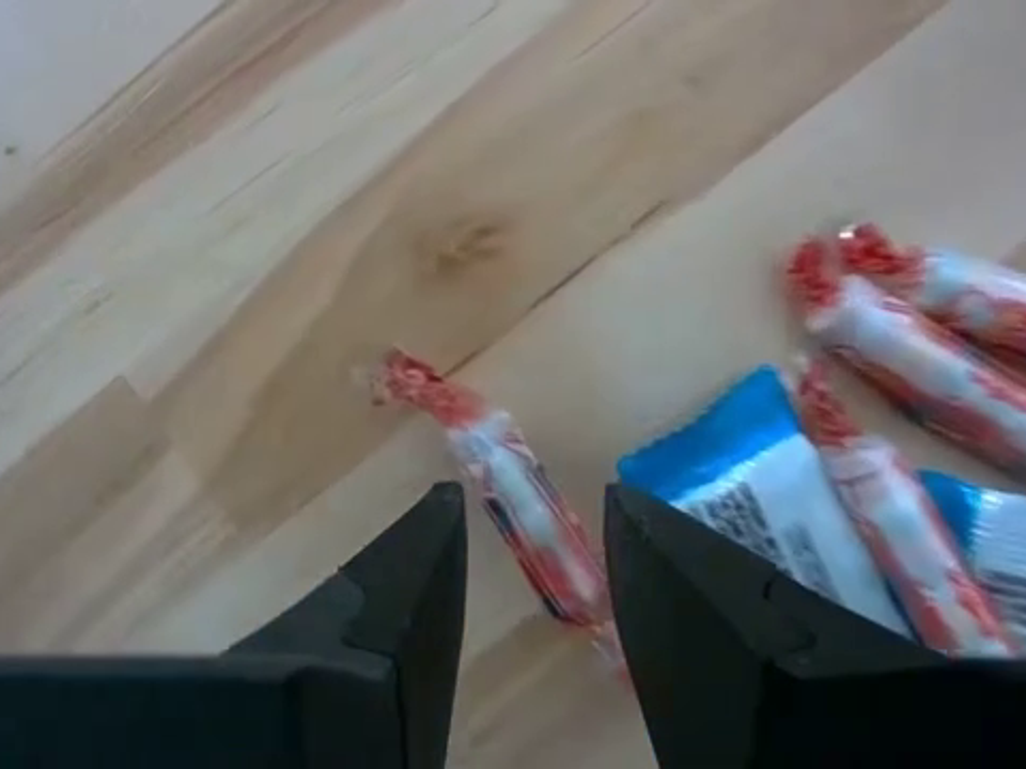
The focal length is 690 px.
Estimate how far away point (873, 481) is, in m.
0.116
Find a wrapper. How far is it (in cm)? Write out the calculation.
Location: (950, 387)
Opposite edges: (938, 432), (987, 361)
Size in pixels = √((987 - 938)² + (432 - 361)²) = 86 px
Real size ≈ 1.4 cm
Depth = focal length · real size / size in pixels = 690 · 1.4 / 86 = 11.2 cm
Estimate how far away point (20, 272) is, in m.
0.134
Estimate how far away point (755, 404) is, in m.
0.120
